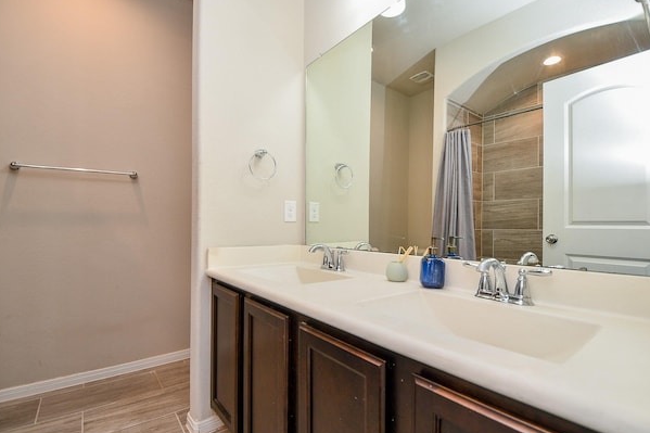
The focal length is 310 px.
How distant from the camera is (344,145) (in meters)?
1.71

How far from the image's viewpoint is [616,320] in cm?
74

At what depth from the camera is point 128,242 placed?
7.03 feet

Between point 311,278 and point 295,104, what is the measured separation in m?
1.02

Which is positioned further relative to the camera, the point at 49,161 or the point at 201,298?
the point at 49,161

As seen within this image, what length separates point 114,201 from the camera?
210 centimetres

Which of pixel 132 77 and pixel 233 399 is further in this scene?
pixel 132 77

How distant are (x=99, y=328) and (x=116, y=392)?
429 millimetres

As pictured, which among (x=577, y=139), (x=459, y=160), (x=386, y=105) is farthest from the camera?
(x=386, y=105)

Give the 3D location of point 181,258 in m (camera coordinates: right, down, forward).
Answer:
(-1.08, 0.32, 2.35)

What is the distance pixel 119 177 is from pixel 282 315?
1792 mm

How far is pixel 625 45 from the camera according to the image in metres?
0.81

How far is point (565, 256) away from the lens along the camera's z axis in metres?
0.88

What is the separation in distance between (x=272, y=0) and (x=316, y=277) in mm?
1547

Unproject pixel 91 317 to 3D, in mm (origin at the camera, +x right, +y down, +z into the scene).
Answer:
(-1512, 654, 2018)

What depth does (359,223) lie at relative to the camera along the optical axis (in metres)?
1.60

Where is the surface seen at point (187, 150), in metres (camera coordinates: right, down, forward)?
(-1.04, -0.50, 2.36)

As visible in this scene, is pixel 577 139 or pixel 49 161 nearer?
pixel 577 139

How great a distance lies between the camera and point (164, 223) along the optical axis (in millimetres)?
2282

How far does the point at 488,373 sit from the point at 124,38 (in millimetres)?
2714

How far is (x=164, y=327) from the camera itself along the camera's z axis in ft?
7.47

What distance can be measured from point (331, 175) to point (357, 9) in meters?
0.82

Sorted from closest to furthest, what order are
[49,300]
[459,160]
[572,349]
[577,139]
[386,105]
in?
[572,349] → [577,139] → [459,160] → [386,105] → [49,300]
